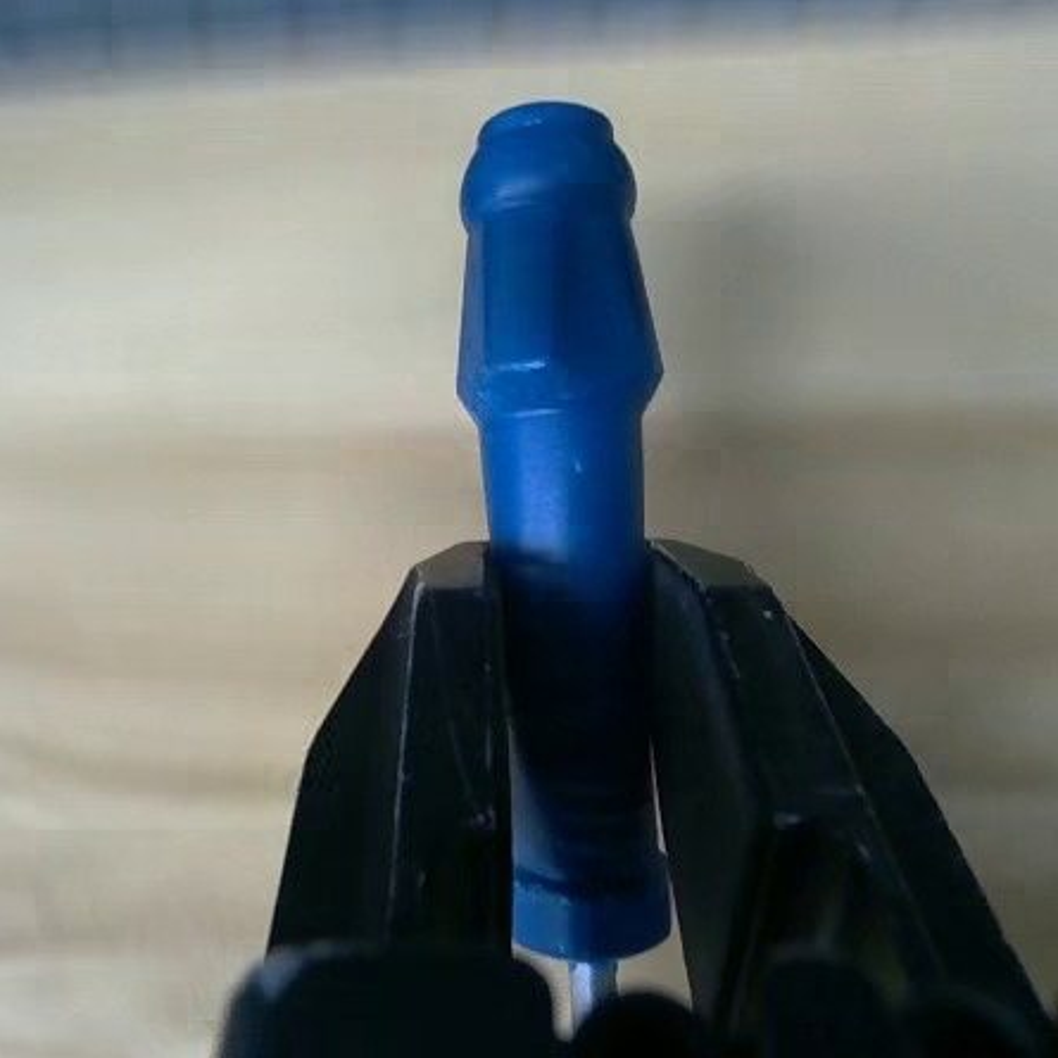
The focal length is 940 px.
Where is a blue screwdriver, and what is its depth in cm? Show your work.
Location: (557, 514)
Endpoints: (557, 103), (568, 958)
Size in the image = √((568 - 557)² + (958 - 103)²) = 855 px
Actual size ≈ 8.7 cm
Depth = focal length × actual size / size in the image = 940 × 8.7 / 855 = 9.6 cm
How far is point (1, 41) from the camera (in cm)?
26.2
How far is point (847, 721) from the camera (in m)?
0.069
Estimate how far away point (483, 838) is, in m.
0.062
